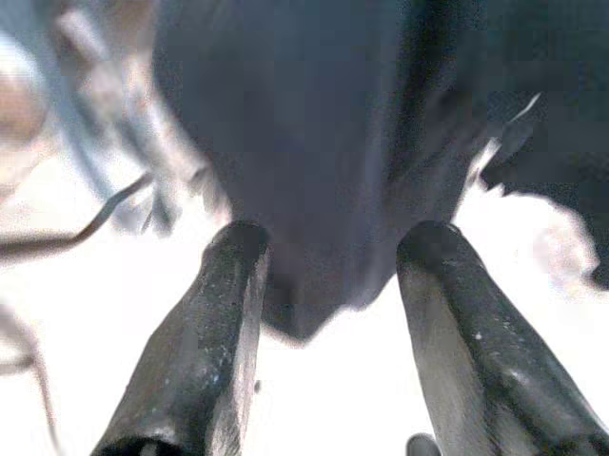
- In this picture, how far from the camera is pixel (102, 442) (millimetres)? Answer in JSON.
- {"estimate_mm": 53}
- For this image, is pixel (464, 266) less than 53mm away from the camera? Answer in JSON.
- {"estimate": false}
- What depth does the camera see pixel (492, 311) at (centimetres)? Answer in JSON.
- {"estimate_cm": 6.2}
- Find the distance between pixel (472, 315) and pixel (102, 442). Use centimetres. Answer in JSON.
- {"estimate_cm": 5.8}
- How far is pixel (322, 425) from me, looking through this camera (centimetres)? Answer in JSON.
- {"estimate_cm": 62.9}
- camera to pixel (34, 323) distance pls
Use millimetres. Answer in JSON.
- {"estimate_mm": 775}
